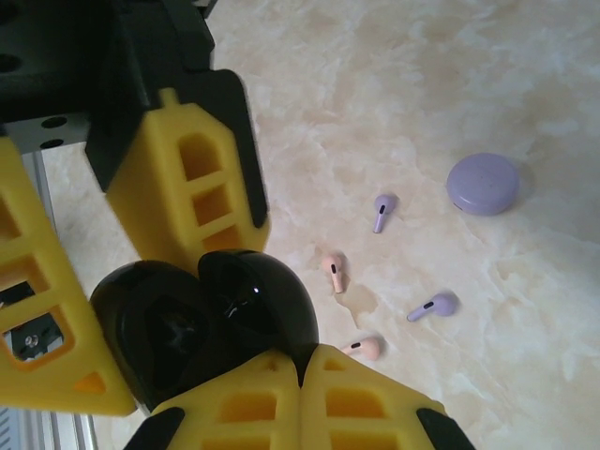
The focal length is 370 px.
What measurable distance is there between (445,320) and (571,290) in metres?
0.082

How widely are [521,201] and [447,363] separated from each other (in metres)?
0.132

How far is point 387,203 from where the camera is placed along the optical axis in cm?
30.5

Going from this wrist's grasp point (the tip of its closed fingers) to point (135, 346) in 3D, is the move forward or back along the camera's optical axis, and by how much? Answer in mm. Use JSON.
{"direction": "back", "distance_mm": 21}

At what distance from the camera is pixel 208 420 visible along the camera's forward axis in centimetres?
6.1

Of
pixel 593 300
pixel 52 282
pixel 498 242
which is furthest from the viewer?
pixel 498 242

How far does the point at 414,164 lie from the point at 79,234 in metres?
0.416

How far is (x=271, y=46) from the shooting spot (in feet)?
1.498

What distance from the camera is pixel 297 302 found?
0.272 feet

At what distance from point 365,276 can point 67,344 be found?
0.819 feet

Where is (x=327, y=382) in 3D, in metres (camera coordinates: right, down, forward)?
(0.005, 0.030, 0.073)

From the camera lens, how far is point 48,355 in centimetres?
6.9

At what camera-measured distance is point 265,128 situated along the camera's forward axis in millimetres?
407

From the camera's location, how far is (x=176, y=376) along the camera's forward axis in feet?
0.253

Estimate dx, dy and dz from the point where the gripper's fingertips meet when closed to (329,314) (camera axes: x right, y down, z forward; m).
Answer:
(0.023, 0.034, 0.206)

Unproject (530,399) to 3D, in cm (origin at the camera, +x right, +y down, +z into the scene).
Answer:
(14.4, 10.7, 22.8)

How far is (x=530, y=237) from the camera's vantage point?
261 mm

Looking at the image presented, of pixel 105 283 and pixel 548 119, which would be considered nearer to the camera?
pixel 105 283

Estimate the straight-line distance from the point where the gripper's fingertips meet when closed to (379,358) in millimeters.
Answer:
197

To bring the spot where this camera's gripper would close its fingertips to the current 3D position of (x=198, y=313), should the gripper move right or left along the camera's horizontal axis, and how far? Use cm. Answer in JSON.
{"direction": "left", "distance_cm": 2.3}

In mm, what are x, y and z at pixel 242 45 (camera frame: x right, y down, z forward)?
(-76, -241, 481)

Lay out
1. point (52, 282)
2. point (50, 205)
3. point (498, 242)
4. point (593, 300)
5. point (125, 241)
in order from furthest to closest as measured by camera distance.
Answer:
point (50, 205) → point (125, 241) → point (498, 242) → point (593, 300) → point (52, 282)

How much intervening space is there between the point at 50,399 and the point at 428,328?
9.69 inches

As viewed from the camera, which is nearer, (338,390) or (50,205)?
(338,390)

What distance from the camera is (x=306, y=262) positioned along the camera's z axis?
1.068ft

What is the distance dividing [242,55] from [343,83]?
164mm

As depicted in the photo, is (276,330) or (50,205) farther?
(50,205)
